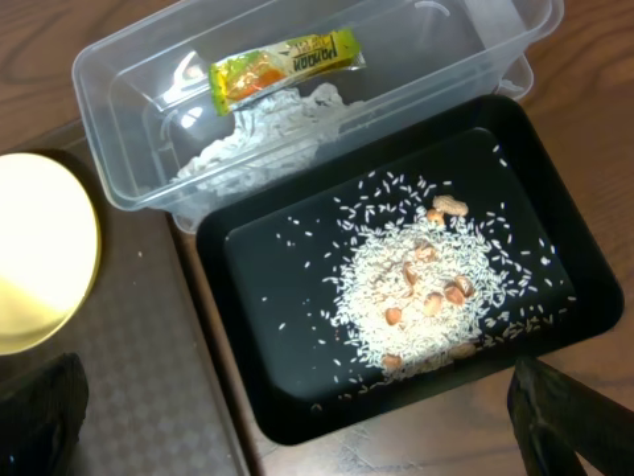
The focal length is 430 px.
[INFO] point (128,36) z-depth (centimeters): 30.0
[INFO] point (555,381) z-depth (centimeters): 7.9
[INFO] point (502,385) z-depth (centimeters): 33.6
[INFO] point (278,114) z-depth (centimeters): 37.0
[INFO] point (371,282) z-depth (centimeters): 35.5
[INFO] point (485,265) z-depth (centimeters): 34.8
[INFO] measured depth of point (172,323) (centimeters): 37.1
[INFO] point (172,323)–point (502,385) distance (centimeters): 27.4
